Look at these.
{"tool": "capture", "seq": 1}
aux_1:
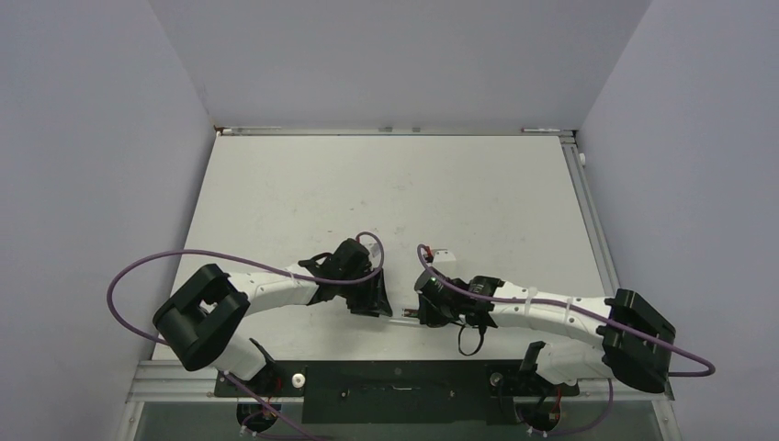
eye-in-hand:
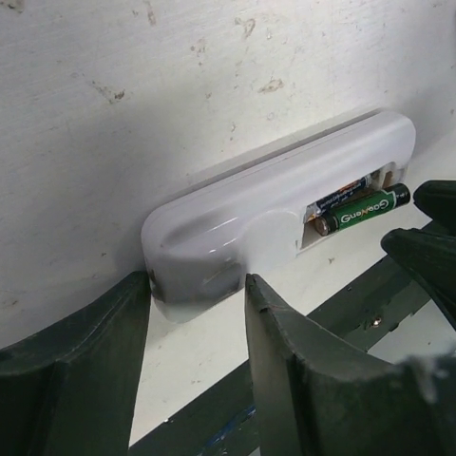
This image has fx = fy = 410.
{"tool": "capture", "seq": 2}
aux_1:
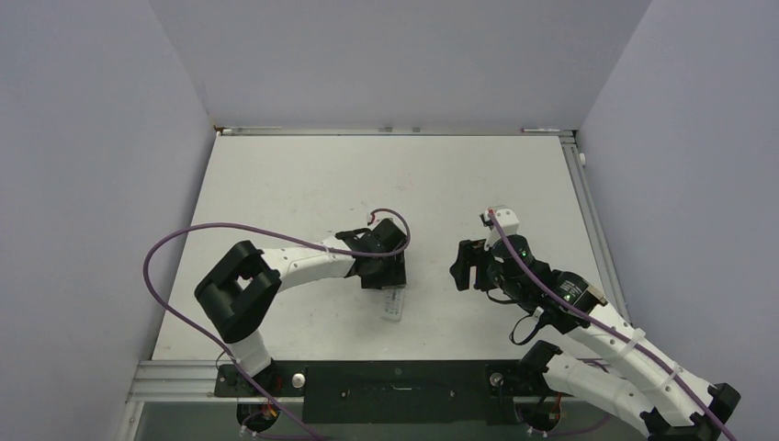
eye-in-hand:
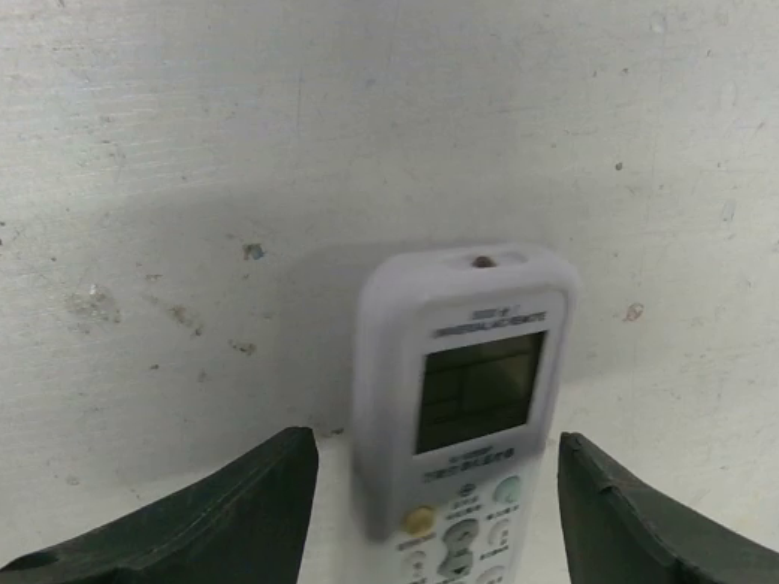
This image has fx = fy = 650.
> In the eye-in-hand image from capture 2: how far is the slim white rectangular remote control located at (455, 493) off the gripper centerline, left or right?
right 0.005 m
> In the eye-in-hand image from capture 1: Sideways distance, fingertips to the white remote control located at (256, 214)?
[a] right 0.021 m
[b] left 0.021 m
a
